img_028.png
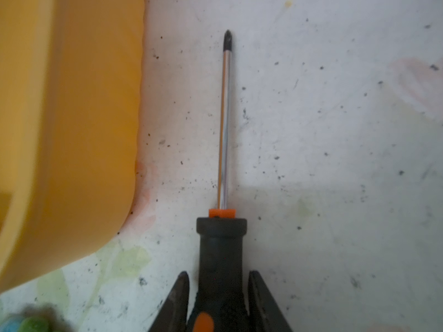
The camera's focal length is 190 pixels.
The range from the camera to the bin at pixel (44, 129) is 2 in.
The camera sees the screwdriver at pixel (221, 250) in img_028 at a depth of 3 in.
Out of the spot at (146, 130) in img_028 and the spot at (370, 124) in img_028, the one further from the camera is the spot at (146, 130) in img_028.
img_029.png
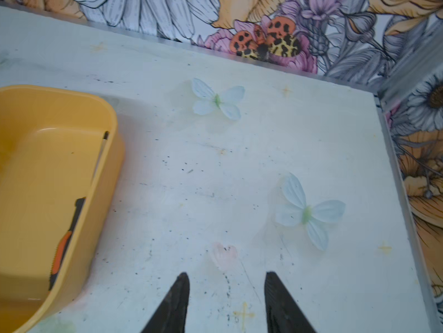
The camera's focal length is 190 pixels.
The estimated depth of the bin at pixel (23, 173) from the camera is 10 in.
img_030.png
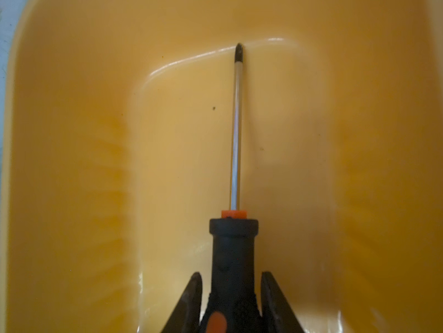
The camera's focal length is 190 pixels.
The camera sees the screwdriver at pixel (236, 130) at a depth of 4 in.
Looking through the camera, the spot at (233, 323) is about 3 in away.
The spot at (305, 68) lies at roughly 4 in from the camera.
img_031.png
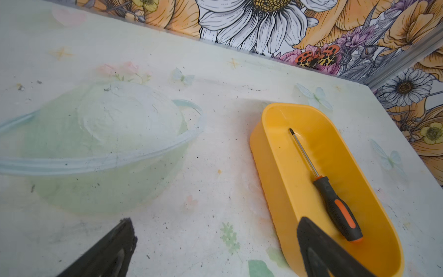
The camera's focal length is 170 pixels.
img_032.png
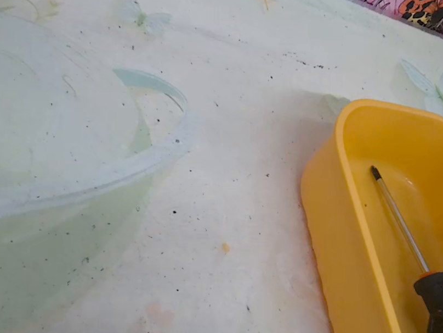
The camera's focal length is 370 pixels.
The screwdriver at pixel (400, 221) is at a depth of 12 in.
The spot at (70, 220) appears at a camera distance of 9 in.
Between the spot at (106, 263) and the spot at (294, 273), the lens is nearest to the spot at (106, 263).
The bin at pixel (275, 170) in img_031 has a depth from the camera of 9 in.
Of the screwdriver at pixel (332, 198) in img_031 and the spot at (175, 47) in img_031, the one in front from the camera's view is the screwdriver at pixel (332, 198) in img_031.
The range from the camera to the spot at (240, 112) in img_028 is 4 in.
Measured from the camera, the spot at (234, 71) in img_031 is 16 in away.
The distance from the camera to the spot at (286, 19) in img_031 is 17 in.
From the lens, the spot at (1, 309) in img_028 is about 5 in away.
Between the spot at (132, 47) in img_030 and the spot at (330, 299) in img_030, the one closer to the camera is the spot at (330, 299) in img_030.
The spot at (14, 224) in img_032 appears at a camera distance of 8 in.
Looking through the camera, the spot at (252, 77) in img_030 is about 5 in away.
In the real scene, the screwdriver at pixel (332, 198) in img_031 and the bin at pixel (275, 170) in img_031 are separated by 6 in, point to point.
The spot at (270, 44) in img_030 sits 5 in from the camera.
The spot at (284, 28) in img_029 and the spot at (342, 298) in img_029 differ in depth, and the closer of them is the spot at (342, 298) in img_029.
